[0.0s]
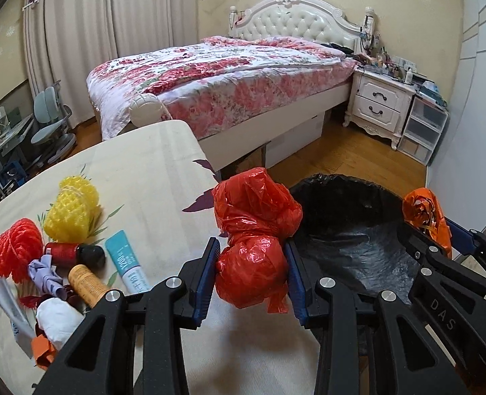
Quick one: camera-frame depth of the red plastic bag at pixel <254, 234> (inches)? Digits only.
4.2

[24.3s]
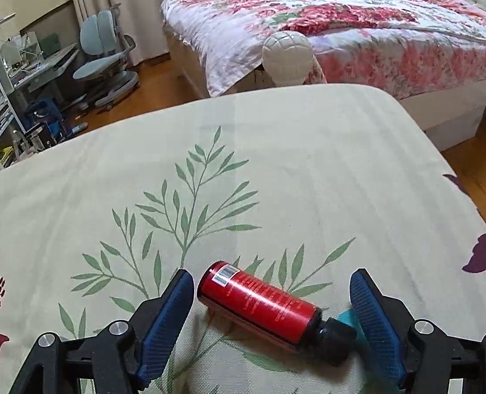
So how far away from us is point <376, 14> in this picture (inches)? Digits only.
20.9

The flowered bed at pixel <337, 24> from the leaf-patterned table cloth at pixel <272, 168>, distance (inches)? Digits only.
19.1

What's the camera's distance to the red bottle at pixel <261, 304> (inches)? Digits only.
3.9

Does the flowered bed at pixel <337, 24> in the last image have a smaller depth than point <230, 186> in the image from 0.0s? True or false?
false

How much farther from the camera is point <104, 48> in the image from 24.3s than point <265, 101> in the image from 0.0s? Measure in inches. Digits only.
40.2

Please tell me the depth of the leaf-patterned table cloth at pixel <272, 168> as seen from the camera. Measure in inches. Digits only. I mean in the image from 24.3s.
7.3

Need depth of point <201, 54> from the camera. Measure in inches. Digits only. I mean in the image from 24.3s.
22.7

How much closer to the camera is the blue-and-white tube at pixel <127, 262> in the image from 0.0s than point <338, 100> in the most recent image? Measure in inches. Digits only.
4.0

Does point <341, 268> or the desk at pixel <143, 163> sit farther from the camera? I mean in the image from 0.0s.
point <341, 268>

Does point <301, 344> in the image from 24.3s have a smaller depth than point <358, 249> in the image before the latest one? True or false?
true

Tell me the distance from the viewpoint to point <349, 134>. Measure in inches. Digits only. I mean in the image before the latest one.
59.8

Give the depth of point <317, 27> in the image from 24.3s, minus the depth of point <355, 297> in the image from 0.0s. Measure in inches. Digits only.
15.6

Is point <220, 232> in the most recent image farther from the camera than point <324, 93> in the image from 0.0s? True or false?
false

